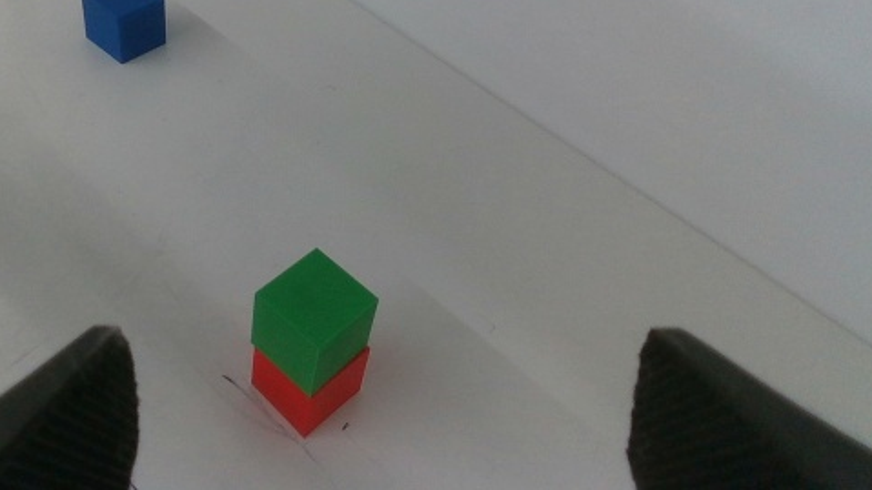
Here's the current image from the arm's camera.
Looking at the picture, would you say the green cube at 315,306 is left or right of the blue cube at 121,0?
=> right
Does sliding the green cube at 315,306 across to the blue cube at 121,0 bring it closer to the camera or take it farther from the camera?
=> farther
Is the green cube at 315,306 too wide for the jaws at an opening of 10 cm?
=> No.
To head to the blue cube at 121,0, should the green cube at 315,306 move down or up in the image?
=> up
